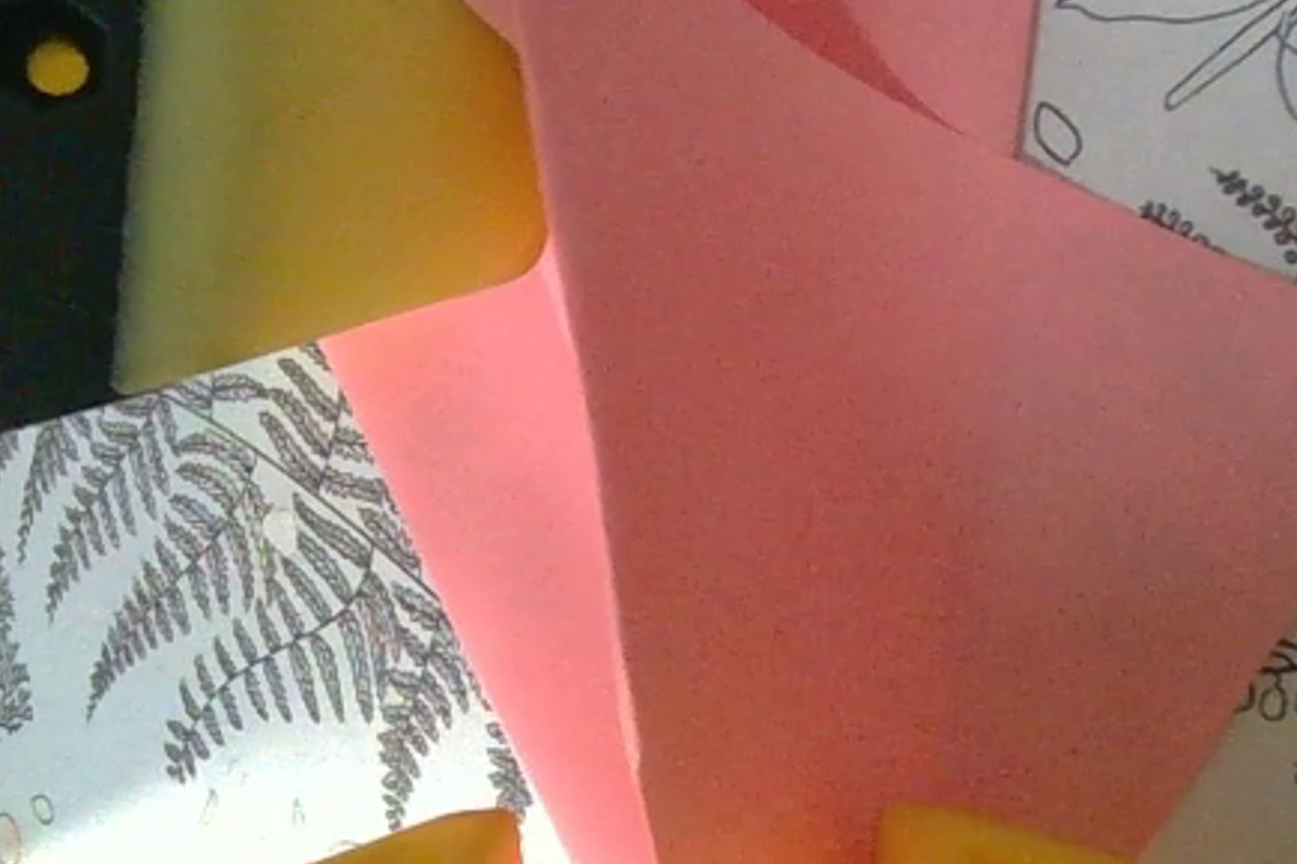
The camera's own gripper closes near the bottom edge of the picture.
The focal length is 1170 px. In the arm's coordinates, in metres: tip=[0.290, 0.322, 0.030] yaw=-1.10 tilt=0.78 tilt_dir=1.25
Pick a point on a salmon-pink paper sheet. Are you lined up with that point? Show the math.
Salmon-pink paper sheet: at (871, 470)
Going straight down, the gripper lands at: (699, 862)
Gap right in the image ~ 0.011 m
Gap up in the image ~ 0.031 m
Image right, in the arm's axes = (cos(yaw), sin(yaw)) = (cos(-1.10), sin(-1.10)) = (0.454, -0.891)
Image up, in the arm's axes = (-sin(yaw), cos(yaw)) = (0.891, 0.454)
Move = gap right * image right + gap up * image up = 0.011 * (0.454, -0.891) + 0.031 * (0.891, 0.454) = (0.033, 0.004) m
Target = tip + move = (0.290, 0.322) + (0.033, 0.004) = (0.323, 0.326) m
Length of the move = sqrt(0.033**2 + 0.004**2) = 0.033 m
Lined up (within 0.02 m)? 0.033 >= 0.02, so no
